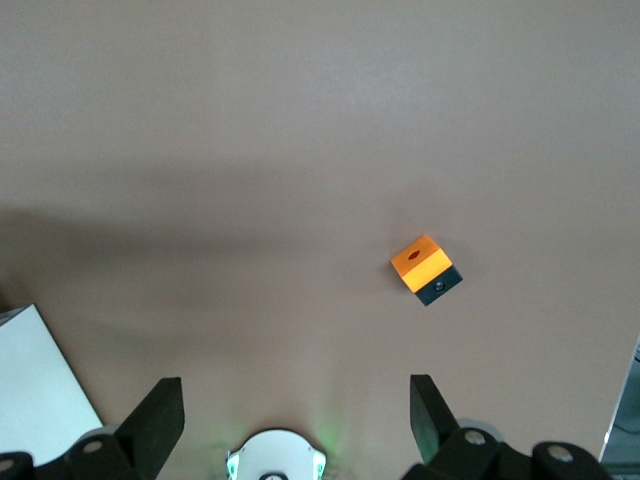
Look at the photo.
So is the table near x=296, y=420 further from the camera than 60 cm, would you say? yes
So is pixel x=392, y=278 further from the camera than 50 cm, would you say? yes
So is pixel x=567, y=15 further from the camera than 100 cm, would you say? no
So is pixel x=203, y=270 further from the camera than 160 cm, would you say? no
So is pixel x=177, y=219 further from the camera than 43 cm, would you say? yes
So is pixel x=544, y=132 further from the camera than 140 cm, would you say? no
